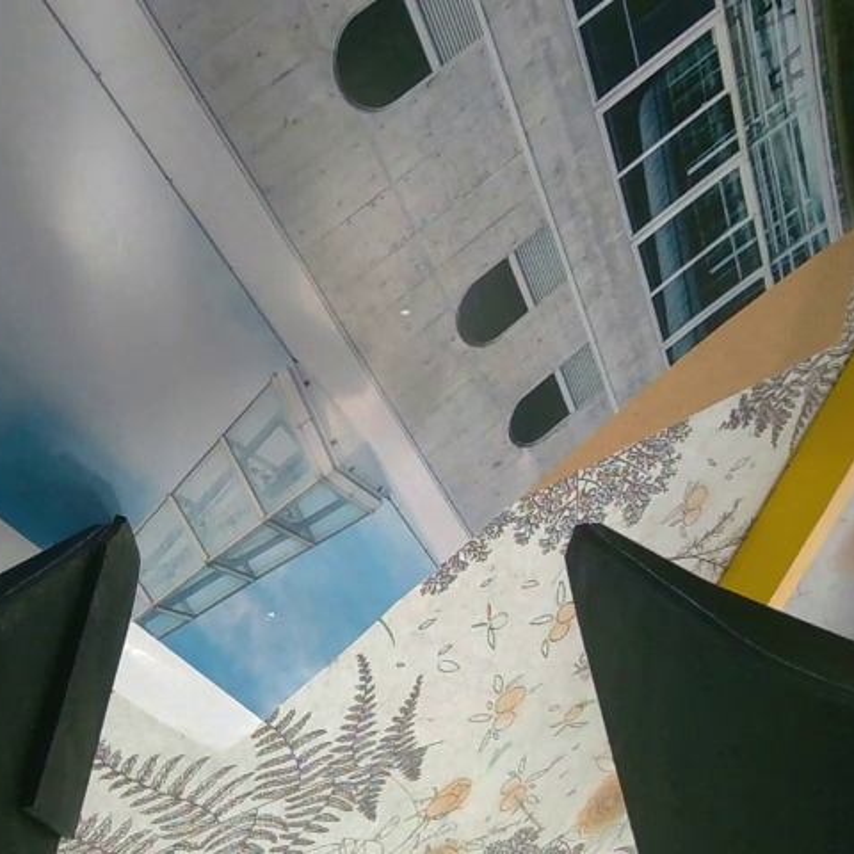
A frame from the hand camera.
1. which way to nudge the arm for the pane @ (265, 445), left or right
left
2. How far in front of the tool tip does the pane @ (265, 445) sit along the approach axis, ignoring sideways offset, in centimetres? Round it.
about 2 cm
